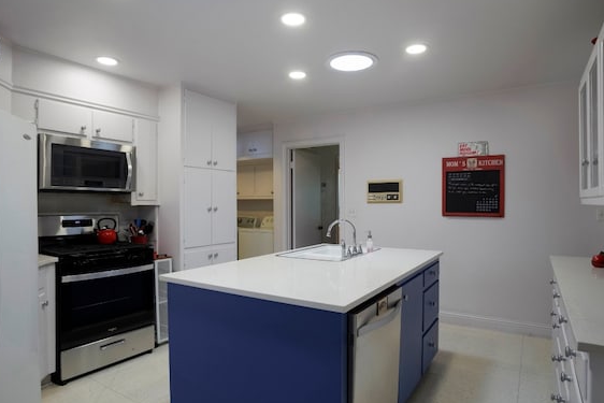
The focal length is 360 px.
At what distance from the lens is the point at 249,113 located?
14.6ft

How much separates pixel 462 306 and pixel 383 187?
149cm

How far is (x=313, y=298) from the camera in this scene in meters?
1.51

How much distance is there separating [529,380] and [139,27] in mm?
3506

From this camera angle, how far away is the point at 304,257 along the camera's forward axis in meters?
2.59

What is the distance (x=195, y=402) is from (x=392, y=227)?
9.11 feet

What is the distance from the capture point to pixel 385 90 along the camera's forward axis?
3.55m

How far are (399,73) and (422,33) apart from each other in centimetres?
74

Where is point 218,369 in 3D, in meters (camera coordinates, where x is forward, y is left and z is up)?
(1.77, 0.40, -0.81)

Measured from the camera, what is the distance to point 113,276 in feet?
9.43

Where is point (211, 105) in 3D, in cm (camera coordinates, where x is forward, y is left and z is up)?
(369, 91, 97)

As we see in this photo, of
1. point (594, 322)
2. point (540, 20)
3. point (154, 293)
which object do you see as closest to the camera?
point (594, 322)

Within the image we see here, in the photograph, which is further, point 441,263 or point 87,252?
point 441,263

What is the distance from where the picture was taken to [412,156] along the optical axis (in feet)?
12.9

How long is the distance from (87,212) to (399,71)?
292 centimetres

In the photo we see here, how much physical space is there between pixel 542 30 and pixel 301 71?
5.61 feet

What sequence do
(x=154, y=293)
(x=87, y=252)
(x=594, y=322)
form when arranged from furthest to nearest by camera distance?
(x=154, y=293)
(x=87, y=252)
(x=594, y=322)

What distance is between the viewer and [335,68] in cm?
280

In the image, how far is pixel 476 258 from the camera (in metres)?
3.59

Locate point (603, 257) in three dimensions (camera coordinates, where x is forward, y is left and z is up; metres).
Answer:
(2.20, -1.87, -0.35)

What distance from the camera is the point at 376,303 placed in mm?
1657

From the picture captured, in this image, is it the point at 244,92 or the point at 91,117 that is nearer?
the point at 91,117
